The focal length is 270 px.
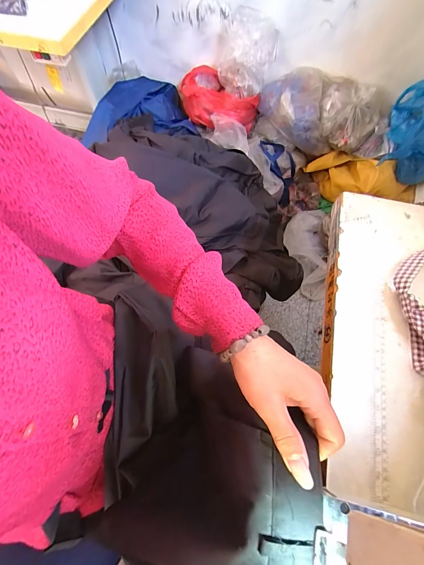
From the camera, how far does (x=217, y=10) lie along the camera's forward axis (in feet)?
3.41

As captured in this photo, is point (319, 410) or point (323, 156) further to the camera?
point (323, 156)

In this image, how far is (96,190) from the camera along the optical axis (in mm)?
236

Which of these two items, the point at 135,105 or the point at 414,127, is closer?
the point at 414,127

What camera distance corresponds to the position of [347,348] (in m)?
0.39

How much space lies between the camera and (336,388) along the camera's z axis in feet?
1.21

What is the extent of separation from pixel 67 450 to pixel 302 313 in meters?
1.07

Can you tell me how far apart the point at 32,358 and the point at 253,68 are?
1242mm

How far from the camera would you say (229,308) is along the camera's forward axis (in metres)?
0.26

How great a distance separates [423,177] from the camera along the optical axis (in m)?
1.12

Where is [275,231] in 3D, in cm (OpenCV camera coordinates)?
(22.9, -18.3, 96.7)

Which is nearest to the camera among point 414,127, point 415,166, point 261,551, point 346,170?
point 261,551

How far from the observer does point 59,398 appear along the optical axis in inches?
9.25

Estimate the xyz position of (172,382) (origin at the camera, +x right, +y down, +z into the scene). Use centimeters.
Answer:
(-5.8, 14.9, 39.9)

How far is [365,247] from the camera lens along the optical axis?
1.527 ft

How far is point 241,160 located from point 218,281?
71.8cm

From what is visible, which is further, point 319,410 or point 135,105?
point 135,105

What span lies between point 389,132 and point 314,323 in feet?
2.78

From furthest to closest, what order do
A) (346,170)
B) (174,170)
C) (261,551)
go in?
(346,170), (174,170), (261,551)

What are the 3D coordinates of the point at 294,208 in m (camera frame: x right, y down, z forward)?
(0.416, -0.374, 1.352)

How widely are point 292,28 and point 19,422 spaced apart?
1.47m

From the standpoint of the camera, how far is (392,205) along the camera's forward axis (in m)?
0.50

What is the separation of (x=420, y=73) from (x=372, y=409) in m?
1.37
